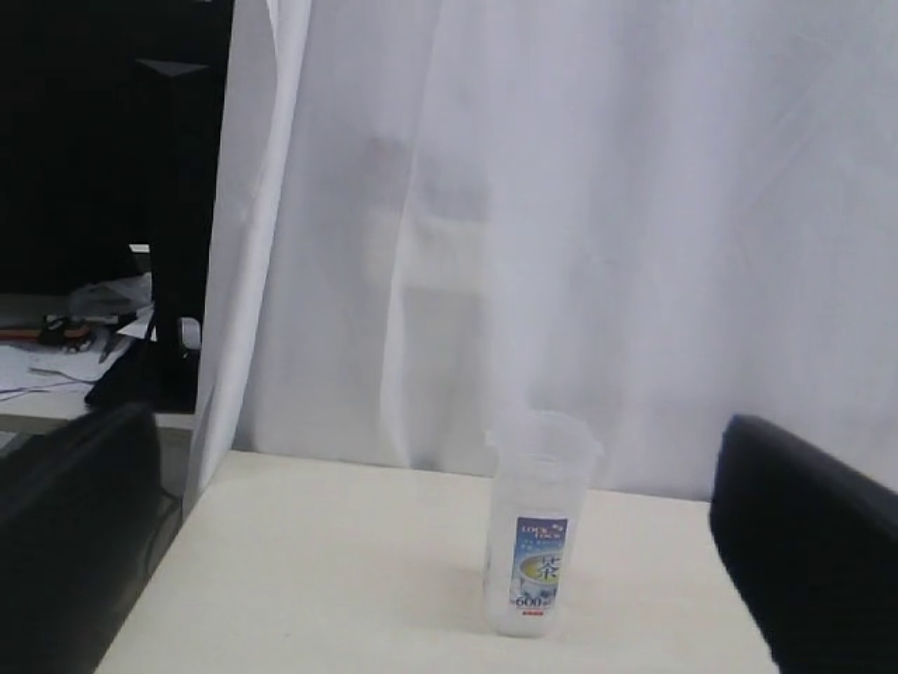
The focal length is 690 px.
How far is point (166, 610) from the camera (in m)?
0.560
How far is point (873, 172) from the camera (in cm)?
64.0
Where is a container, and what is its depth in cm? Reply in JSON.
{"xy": [550, 452], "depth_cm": 53.4}
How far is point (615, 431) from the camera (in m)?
0.738
